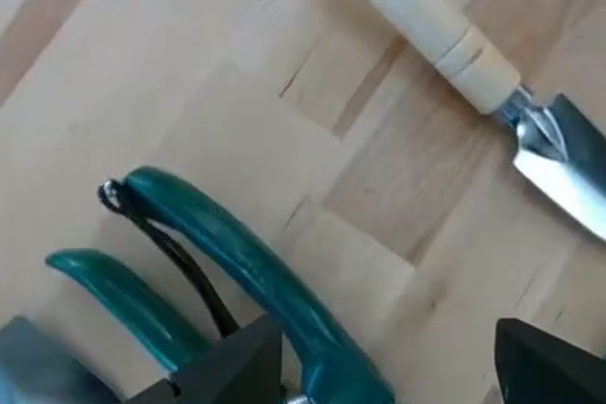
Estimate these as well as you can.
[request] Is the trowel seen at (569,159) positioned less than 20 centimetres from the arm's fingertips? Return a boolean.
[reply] true
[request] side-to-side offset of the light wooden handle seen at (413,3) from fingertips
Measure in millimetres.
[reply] right 11 millimetres
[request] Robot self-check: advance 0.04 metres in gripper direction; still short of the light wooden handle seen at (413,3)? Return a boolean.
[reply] true
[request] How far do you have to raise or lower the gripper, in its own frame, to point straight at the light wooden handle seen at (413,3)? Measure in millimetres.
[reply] up 76 millimetres
